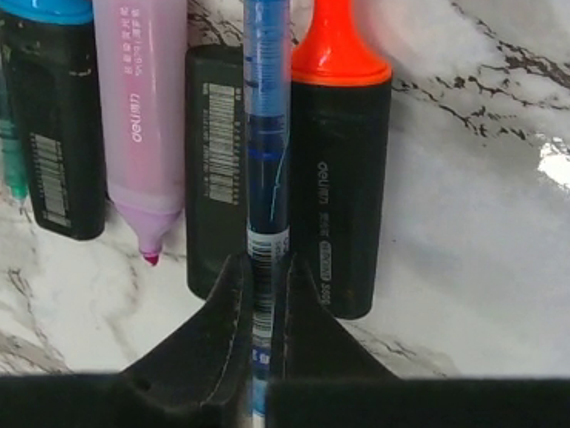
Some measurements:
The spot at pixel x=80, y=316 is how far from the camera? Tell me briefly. Around 23.3 cm.
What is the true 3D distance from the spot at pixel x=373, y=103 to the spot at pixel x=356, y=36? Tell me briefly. Around 1.5 cm.
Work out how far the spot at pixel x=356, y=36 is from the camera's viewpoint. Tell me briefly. The depth is 13.1 cm.
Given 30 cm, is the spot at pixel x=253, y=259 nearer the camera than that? yes
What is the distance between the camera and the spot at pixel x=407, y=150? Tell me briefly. The camera is 15.1 cm from the spot at pixel x=407, y=150.
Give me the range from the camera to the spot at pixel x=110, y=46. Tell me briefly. That's 14.7 cm.
